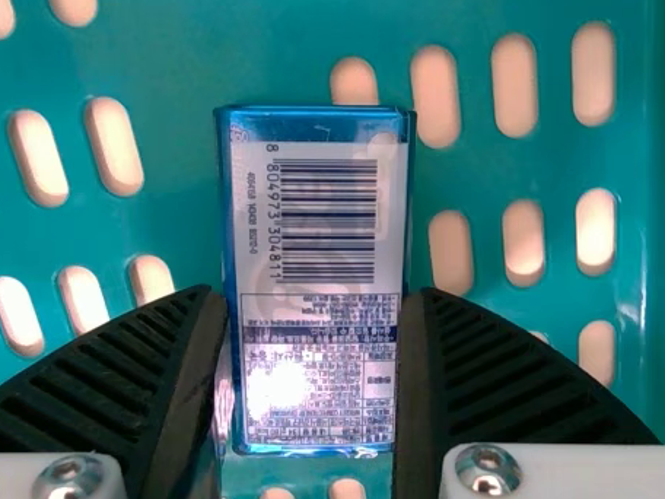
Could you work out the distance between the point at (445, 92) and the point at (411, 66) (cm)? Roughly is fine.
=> Approx. 1 cm.
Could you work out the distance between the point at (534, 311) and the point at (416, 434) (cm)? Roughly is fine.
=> Approx. 7 cm.
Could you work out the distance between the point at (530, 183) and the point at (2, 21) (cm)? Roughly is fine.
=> Approx. 12 cm.
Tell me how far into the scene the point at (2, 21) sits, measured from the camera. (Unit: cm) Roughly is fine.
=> Approx. 12 cm.
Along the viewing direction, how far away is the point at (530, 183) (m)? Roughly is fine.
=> Approx. 0.13 m.
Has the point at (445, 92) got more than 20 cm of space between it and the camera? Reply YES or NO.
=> NO.
